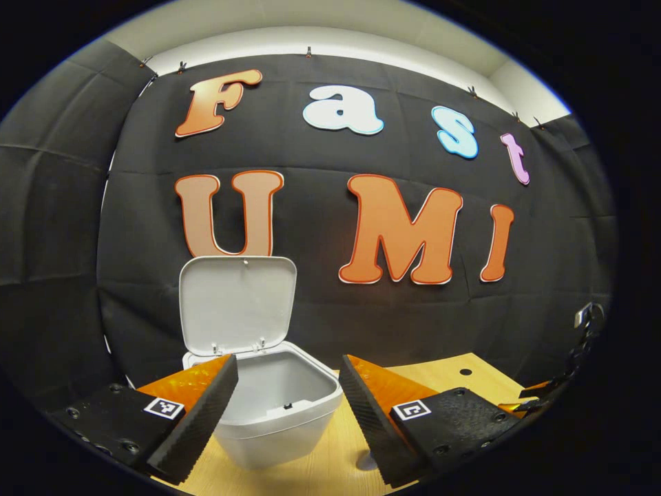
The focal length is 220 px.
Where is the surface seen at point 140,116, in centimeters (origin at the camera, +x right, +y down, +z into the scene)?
(-63.6, -56.4, 42.0)

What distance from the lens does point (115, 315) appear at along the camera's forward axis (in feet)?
1.46

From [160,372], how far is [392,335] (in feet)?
2.88

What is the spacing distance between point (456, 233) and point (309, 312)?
54.4 cm

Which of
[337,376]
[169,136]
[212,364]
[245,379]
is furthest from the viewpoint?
[169,136]

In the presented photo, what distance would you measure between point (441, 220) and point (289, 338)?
619mm

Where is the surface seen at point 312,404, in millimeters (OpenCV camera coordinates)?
(-12, 232, 220)

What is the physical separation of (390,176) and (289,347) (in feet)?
1.81

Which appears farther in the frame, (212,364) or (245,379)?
(245,379)

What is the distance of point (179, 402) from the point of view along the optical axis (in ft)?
0.19

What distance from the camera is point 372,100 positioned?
56.3 cm

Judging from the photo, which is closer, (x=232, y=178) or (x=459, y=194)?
(x=232, y=178)

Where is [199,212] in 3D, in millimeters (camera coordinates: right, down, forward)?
(-360, -118, 530)

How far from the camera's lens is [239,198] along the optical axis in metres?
0.54

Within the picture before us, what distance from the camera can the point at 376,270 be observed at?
0.60 meters

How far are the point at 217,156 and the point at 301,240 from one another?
0.37m

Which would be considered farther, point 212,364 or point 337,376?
point 337,376

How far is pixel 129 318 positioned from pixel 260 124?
0.85m

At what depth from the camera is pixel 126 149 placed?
423 mm

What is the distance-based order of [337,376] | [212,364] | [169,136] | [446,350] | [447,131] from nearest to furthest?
[212,364]
[337,376]
[169,136]
[447,131]
[446,350]

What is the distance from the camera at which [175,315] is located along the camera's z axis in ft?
1.80

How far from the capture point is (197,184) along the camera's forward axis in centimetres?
51.7

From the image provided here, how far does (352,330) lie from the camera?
640 mm
